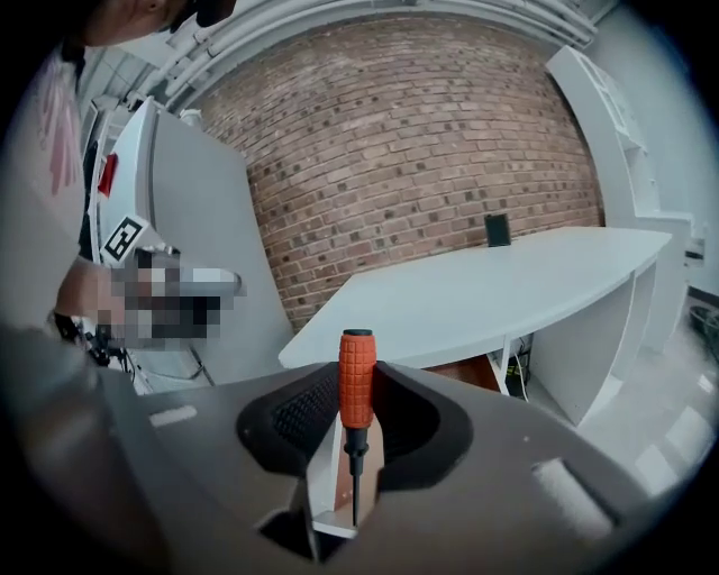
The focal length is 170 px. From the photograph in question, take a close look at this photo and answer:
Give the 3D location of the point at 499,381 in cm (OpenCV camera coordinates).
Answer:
(23.7, 17.2, 21.9)

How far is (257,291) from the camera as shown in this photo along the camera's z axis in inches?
25.41

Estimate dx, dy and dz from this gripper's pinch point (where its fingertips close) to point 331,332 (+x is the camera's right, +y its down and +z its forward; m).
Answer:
(-0.045, 0.036, 0.176)

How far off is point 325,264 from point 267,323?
0.376 metres

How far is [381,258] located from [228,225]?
2.158ft

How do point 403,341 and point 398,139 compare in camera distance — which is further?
point 398,139

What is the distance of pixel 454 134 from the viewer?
1.931 ft

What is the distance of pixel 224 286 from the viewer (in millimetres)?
156

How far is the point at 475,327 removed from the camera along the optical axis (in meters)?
0.190

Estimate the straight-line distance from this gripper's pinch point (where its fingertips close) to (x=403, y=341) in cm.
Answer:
12.5

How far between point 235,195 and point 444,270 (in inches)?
34.54

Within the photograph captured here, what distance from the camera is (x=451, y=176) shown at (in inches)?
25.37

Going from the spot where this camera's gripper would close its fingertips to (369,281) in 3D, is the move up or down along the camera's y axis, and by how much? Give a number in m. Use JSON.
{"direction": "up", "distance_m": 0.054}

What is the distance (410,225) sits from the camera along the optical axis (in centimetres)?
71.8

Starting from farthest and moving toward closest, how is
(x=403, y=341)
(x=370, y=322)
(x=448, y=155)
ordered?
(x=448, y=155) > (x=370, y=322) > (x=403, y=341)

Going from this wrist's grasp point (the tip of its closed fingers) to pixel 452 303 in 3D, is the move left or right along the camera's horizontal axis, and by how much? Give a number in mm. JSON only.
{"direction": "right", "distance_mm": 162}

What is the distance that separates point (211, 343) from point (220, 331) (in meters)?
0.050

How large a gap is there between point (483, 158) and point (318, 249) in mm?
923

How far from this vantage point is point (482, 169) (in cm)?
61.1

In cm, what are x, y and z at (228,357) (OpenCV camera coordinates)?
(-39.9, 22.8, 40.4)

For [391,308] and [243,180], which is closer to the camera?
[391,308]

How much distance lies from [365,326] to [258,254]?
0.678 m

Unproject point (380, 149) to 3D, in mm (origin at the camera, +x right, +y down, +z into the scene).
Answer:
(84, -599, 652)

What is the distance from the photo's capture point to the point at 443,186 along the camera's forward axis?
0.660 m

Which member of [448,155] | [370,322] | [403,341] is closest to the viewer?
[403,341]

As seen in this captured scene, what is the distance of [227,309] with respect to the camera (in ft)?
1.509

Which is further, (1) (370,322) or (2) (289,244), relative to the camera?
(2) (289,244)
